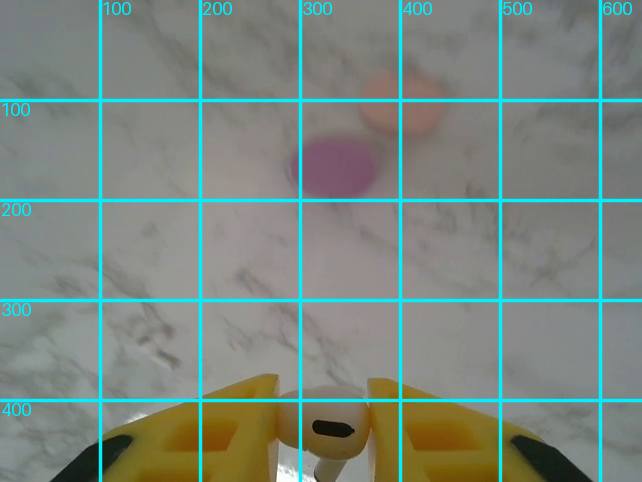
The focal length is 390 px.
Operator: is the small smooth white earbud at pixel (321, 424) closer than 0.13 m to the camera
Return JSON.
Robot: {"estimate": true}
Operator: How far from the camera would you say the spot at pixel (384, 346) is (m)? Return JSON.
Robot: {"estimate_m": 0.28}
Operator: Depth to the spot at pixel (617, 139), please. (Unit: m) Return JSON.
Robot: {"estimate_m": 0.28}
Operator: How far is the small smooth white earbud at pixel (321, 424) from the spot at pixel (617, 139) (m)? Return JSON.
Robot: {"estimate_m": 0.31}
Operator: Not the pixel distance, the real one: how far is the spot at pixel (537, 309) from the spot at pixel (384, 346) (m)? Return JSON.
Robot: {"estimate_m": 0.11}
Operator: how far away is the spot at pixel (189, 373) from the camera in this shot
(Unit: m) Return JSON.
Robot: {"estimate_m": 0.29}
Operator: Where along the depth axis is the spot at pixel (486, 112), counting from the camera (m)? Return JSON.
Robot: {"estimate_m": 0.29}
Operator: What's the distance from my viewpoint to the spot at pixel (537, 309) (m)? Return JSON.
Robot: {"estimate_m": 0.27}
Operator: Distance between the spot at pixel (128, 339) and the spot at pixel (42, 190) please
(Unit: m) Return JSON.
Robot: {"estimate_m": 0.15}
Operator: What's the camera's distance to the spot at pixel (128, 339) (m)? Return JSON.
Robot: {"estimate_m": 0.30}
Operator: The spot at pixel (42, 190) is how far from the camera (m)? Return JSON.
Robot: {"estimate_m": 0.32}
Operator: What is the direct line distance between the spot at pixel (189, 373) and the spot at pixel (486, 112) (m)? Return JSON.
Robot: {"estimate_m": 0.30}
